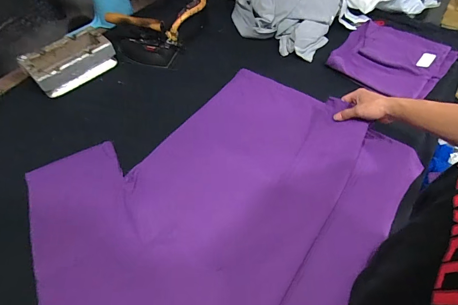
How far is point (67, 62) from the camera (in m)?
0.880
